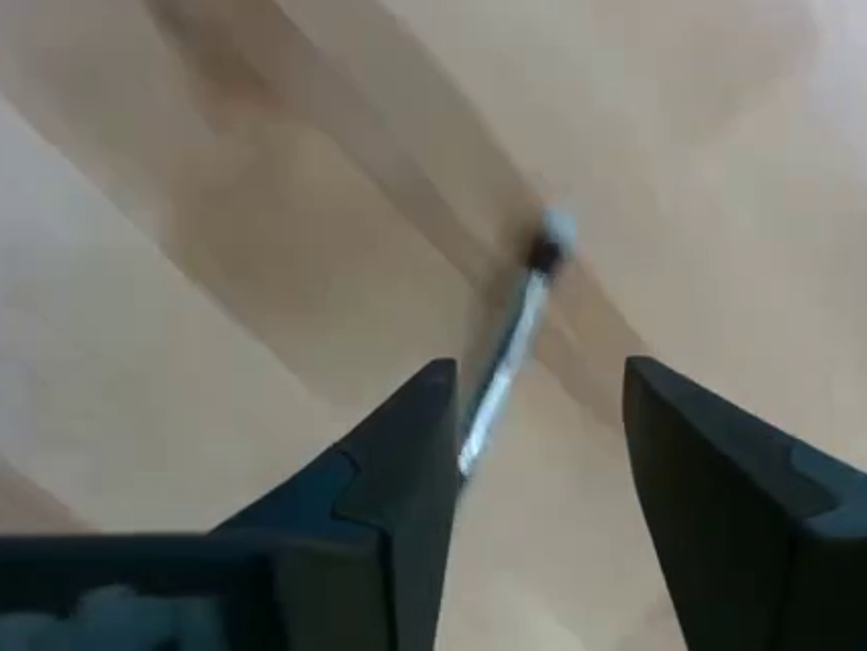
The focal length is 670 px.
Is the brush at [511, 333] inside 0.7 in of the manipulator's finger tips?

Nope.

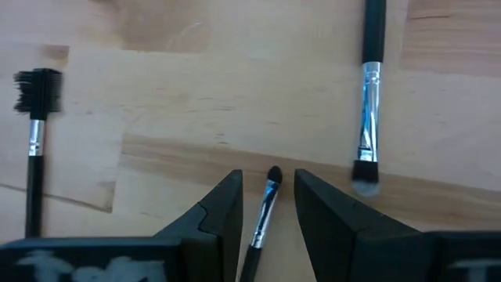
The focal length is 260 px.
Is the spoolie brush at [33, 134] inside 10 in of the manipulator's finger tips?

Yep.

